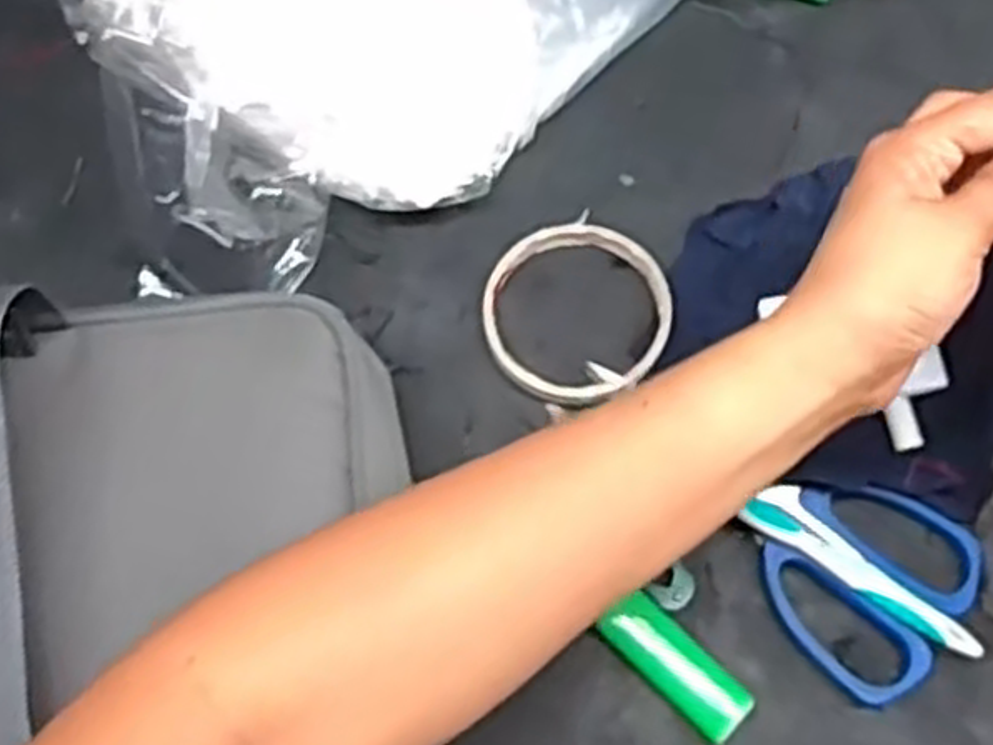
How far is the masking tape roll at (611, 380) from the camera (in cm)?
50.7
